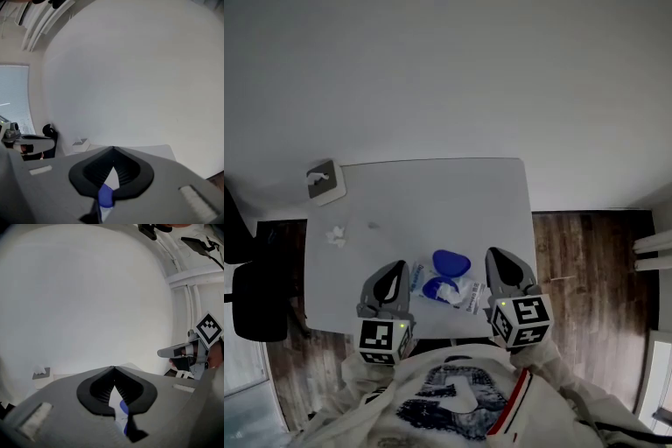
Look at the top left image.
Question: Who's farther from the camera here, the spot at (x=161, y=107) or the spot at (x=83, y=120)?
Answer: the spot at (x=83, y=120)

Question: What is the true 3D distance from the spot at (x=50, y=125) to the spot at (x=73, y=100)?
Answer: about 736 millimetres

Question: What's the distance to the spot at (x=153, y=58) from the camera position?
Answer: about 302 millimetres

Question: What's the distance to the spot at (x=89, y=68) from the camera position?
Answer: about 483 millimetres

Question: Which of these two is further from the camera: the spot at (x=142, y=148), the spot at (x=50, y=125)?
Answer: the spot at (x=50, y=125)

Question: Where along the depth axis is the spot at (x=73, y=100), counting from the camera?
Answer: about 608 millimetres

Question: Roughly how far is the spot at (x=161, y=107) from the spot at (x=89, y=68) in the actual scene?
Answer: about 575 millimetres

